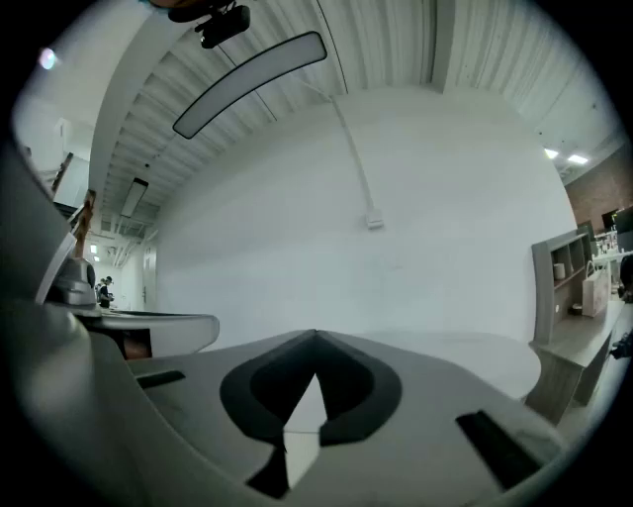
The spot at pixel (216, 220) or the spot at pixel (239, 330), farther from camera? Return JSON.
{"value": "spot at pixel (216, 220)"}
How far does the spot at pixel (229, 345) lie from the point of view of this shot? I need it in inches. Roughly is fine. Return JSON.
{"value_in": 38}
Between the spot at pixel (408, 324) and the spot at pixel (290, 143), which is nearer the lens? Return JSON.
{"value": "spot at pixel (408, 324)"}
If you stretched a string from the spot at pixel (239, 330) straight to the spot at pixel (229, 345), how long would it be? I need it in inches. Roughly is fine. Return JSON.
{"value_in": 8}
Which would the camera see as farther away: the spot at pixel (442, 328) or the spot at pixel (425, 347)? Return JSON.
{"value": "spot at pixel (442, 328)"}
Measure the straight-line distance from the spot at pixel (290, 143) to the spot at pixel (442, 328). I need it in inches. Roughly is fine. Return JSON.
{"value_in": 62}
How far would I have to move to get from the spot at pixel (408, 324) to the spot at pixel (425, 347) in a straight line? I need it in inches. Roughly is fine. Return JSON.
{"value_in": 8}
